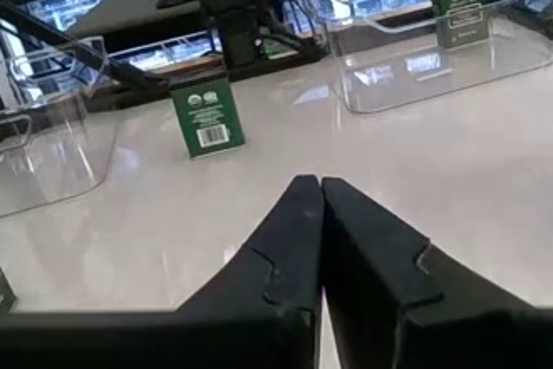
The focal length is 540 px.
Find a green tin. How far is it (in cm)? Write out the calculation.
Location: (210, 118)
Edges: (198, 79), (217, 151)
Size in the image = √((217 - 198)² + (151 - 79)²) = 74 px
True size ≈ 7.6 cm
Depth = focal length × true size / size in the image = 540 × 7.6 / 74 = 55.5 cm
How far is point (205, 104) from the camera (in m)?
0.534
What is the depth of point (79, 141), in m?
0.515
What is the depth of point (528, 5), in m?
0.539
